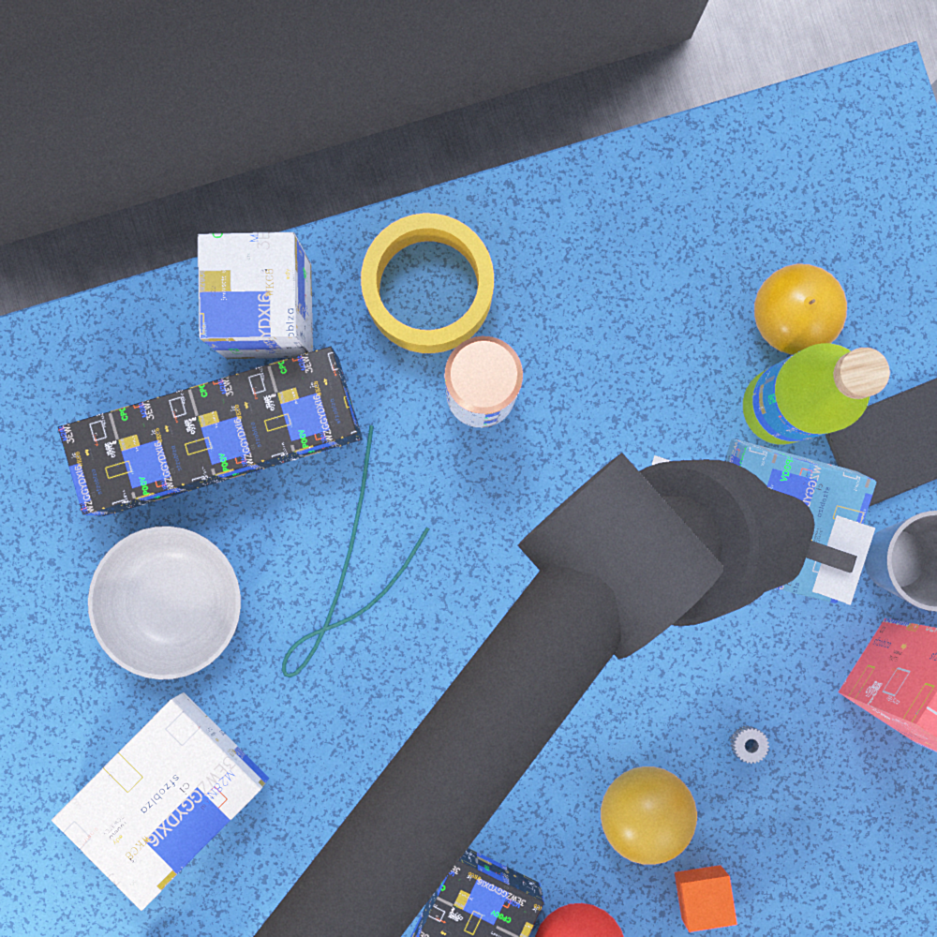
Estimate how far from the lens the bowl @ (164, 602) is.
A. 63.5 centimeters B. 20.9 centimeters C. 36.5 centimeters D. 110.6 centimeters
D
Report the depth value at the spot at pixel (660, 520).
A. 14.1 centimeters B. 22.2 centimeters C. 34.8 centimeters D. 54.7 centimeters
D
From this vantage point, how far off is the gear @ (756, 748)?
A. 76.5 centimeters B. 109.5 centimeters C. 53.4 centimeters
B
Tell me the distance between the camera and the can @ (483, 380).
A. 409.5 centimeters B. 98.5 centimeters C. 200.8 centimeters
B
Could you estimate how far the ball @ (648, 815) is from the camera?
A. 103.6 centimeters B. 149.9 centimeters
A
Looking at this photo, what's the depth of the spot at pixel (93, 594)?
A. 33.0 centimeters B. 107.6 centimeters C. 194.2 centimeters D. 59.6 centimeters
B
what depth is the spot at pixel (630, 748) at
A. 291.7 centimeters B. 110.7 centimeters C. 179.7 centimeters D. 473.5 centimeters
B
